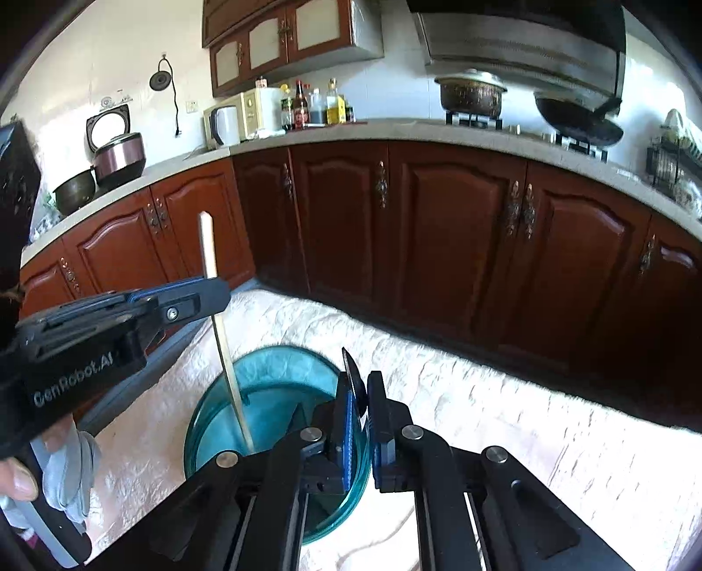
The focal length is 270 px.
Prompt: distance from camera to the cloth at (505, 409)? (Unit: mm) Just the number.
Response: 217

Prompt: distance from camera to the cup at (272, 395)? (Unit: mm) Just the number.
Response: 185

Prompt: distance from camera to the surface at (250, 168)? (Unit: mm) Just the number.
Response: 1000

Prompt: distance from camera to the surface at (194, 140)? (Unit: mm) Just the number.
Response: 1212

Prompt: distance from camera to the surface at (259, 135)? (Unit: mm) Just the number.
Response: 898

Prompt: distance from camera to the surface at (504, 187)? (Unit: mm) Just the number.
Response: 574

